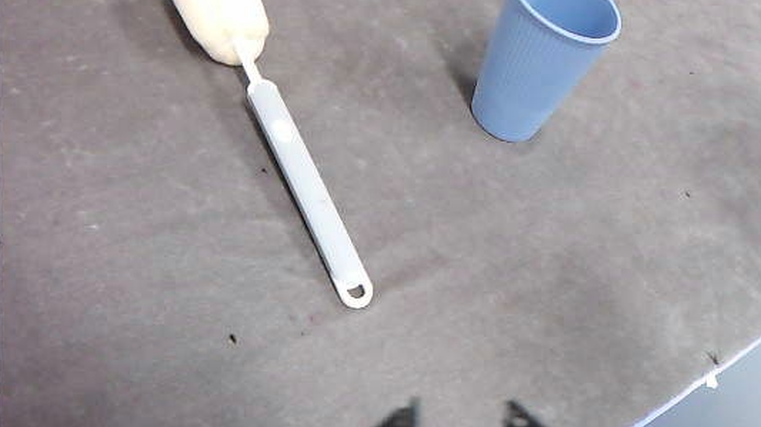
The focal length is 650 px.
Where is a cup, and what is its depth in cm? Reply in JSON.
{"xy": [540, 63], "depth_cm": 43.6}
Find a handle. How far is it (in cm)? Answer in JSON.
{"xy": [350, 277], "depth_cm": 37.4}
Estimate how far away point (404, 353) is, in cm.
37.1
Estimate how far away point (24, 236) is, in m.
0.329
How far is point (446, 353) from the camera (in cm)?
38.1
